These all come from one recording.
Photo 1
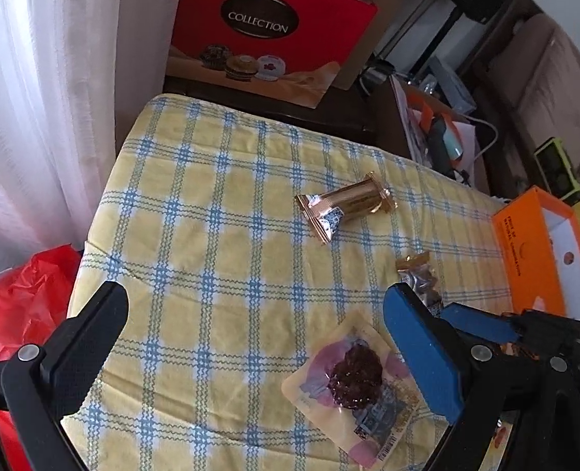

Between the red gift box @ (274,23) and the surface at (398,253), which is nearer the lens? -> surface at (398,253)
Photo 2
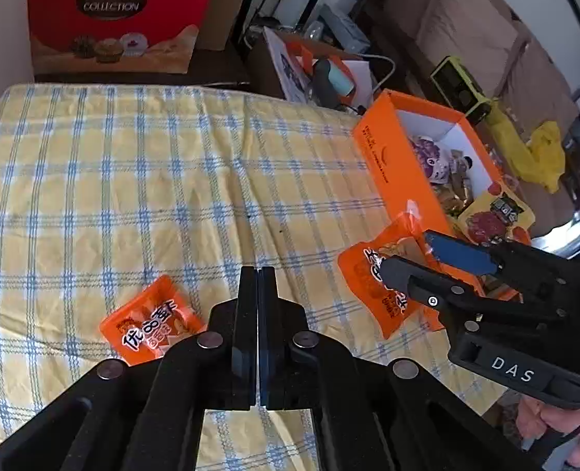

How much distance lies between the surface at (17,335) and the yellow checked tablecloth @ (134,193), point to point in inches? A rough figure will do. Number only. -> 5
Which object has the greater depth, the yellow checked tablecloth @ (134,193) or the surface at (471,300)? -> yellow checked tablecloth @ (134,193)
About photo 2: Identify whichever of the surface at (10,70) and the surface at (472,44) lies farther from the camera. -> surface at (472,44)
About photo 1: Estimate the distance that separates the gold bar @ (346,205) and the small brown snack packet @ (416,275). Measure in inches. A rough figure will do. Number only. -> 3
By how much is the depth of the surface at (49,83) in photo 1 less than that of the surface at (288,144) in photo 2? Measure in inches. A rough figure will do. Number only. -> 7
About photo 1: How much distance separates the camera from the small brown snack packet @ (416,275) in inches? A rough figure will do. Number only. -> 10
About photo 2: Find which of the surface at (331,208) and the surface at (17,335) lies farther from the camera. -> surface at (331,208)
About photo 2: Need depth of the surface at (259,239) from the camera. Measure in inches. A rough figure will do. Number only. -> 10
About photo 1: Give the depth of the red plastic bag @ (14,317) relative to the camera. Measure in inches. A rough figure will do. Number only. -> 8
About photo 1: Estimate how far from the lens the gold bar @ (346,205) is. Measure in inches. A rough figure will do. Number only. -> 9
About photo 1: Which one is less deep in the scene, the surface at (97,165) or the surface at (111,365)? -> surface at (111,365)
